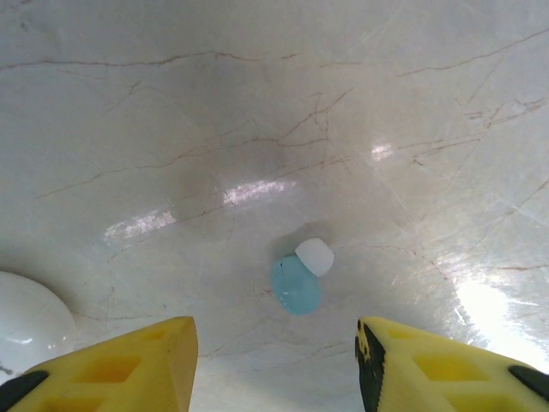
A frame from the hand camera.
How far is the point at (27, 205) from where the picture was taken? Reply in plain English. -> It's 10.1 centimetres away.
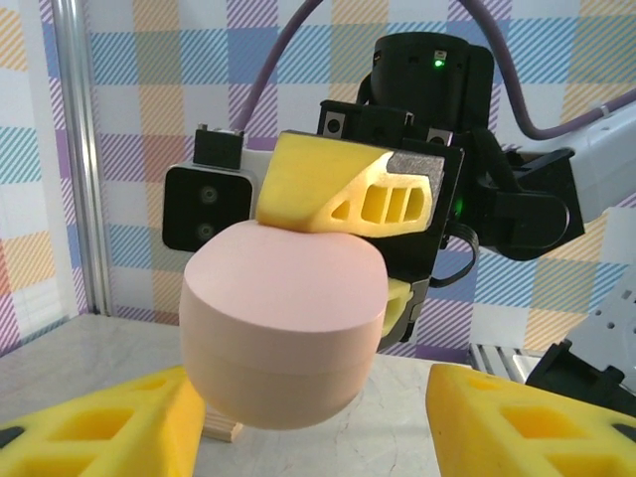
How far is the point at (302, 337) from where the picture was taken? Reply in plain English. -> It's 6.2 centimetres away.
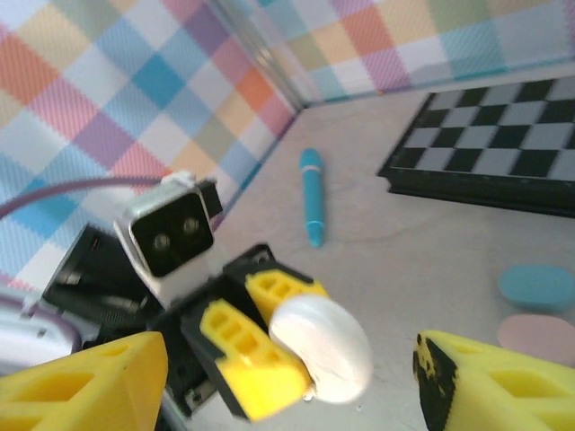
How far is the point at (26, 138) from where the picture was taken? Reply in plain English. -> It's 63.5 centimetres away.
